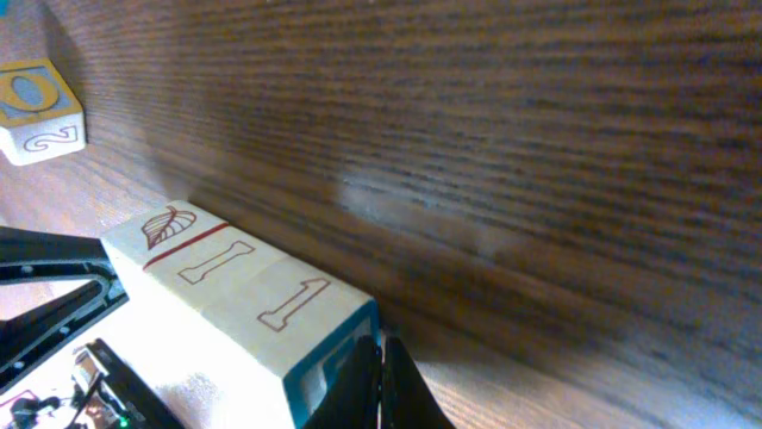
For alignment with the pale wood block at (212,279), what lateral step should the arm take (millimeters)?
left by 44 mm
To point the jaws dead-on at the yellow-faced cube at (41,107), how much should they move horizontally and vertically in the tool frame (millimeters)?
left by 145 mm, up by 44 mm
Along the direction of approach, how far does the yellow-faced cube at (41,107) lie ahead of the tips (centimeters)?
9.5 cm
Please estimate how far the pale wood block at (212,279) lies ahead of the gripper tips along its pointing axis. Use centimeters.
1.3 cm
